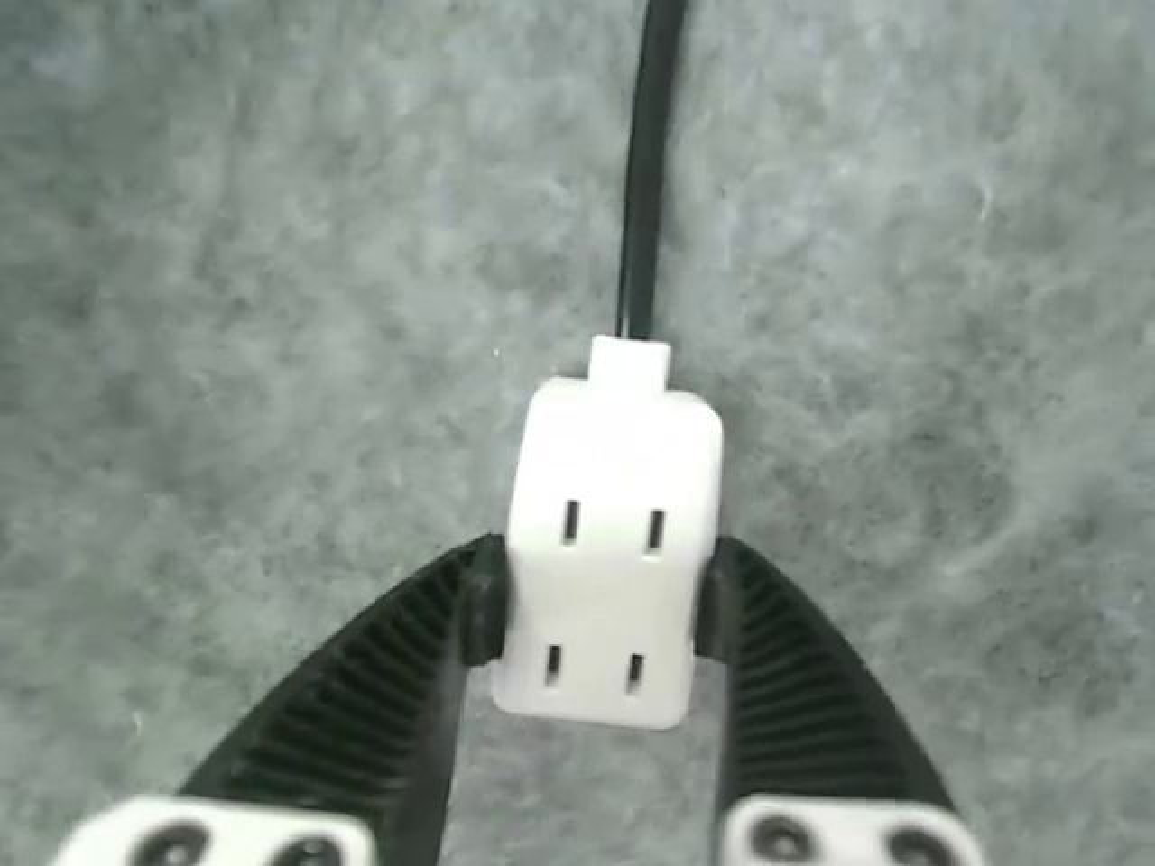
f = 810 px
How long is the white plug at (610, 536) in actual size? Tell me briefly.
My estimate is 0.056 metres.
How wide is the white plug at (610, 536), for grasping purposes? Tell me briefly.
Best guess: 0.030 metres.
